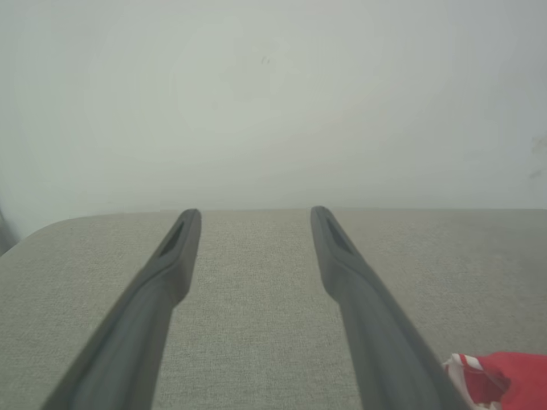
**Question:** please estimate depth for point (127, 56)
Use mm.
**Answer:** roughly 536 mm

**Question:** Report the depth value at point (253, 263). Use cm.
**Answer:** roughly 35.6 cm

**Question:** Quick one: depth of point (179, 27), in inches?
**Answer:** roughly 20.5 in

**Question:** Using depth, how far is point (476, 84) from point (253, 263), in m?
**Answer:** roughly 0.659 m

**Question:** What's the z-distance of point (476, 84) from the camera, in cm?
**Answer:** roughly 62.2 cm

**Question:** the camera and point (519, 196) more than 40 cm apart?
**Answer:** yes

